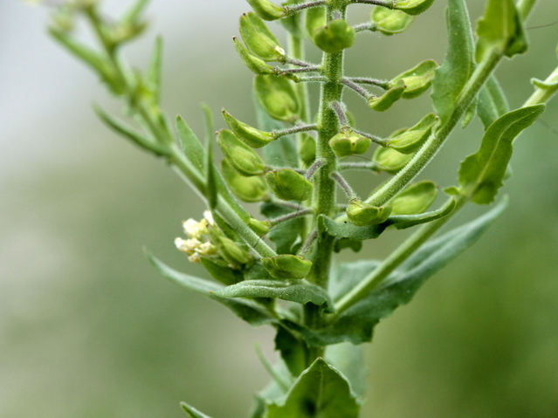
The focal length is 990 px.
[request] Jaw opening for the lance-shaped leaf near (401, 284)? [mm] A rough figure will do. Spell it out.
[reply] Six millimetres.
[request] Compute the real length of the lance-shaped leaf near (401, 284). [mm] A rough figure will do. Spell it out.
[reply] Twenty-eight millimetres.
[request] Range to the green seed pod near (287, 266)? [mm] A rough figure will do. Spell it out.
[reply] One hundred one millimetres.
